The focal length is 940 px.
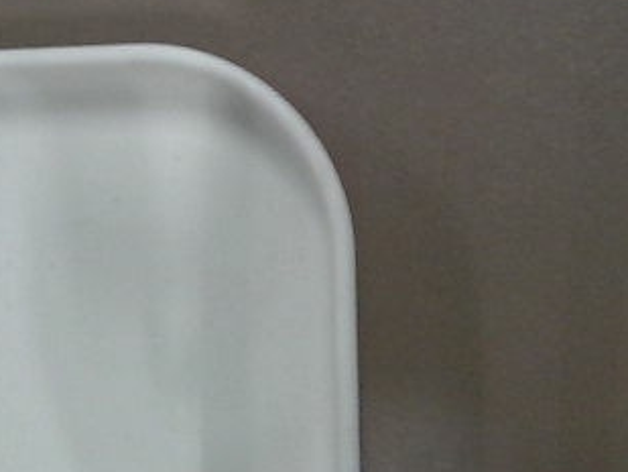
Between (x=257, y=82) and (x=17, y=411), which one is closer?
(x=257, y=82)

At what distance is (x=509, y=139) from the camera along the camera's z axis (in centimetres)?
15.7

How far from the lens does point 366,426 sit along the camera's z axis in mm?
170

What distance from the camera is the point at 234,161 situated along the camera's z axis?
16.2 centimetres

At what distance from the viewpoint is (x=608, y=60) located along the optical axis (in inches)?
5.97

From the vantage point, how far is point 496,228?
160 mm

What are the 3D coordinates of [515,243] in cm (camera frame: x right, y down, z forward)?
(3.4, 0.1, 16.0)

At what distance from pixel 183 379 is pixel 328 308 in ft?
0.10

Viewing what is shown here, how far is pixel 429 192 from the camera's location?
161 millimetres

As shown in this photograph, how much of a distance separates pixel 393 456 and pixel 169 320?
4.6 centimetres

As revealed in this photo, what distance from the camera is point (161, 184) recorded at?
0.542 feet

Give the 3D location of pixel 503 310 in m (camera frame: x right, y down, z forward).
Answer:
(0.032, 0.012, 0.162)

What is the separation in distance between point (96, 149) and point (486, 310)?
2.90 inches

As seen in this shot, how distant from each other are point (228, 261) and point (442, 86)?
0.05m

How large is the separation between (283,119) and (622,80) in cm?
5.6

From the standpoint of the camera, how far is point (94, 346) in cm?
17.3

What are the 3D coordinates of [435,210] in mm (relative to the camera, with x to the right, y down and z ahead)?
(21, -4, 161)

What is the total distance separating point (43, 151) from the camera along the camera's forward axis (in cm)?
16.9
